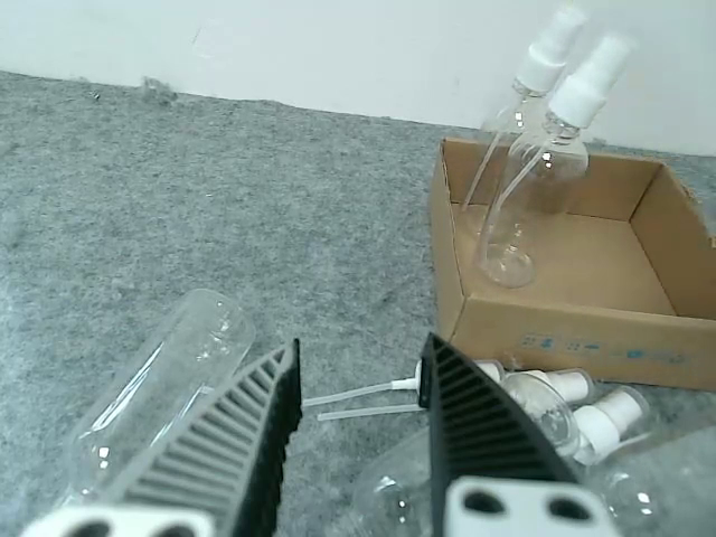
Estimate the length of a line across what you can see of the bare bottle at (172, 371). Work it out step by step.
Physical size ≈ 11.7 cm
Opposite edges: (66, 488), (236, 303)
Size in the image = √((236 - 66)² + (488 - 303)²) = 251 px
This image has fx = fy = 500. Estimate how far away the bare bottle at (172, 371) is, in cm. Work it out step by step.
Depth = focal length · physical size / size in the image = 500 · 11.7 / 251 = 23.3 cm
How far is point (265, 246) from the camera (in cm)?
32.7
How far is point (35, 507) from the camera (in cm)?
20.5
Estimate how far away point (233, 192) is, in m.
0.361
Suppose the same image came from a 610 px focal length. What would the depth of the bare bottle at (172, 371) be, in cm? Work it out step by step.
Depth = focal length · physical size / size in the image = 610 · 11.7 / 251 = 28.4 cm
